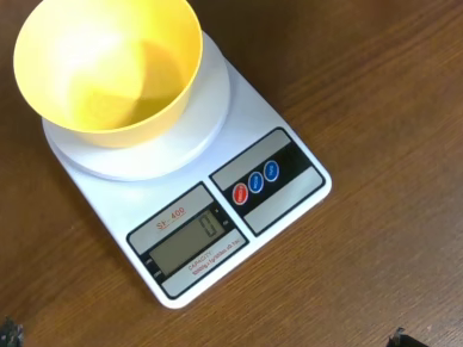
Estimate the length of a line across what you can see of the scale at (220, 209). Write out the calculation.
True span ≈ 15.1 cm
Edges: (103, 221), (265, 101)
Span in the image = √((265 − 103)² + (221 − 101)²) = 202 px
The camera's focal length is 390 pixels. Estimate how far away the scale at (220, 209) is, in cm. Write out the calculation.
Depth = focal length × true span / span in the image = 390 × 15.1 / 202 = 29.2 cm
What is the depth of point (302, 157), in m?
0.287
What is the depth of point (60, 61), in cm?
27.8
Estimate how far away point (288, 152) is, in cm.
28.7
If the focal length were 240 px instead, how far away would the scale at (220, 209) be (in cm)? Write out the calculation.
Depth = focal length × true span / span in the image = 240 × 15.1 / 202 = 17.9 cm
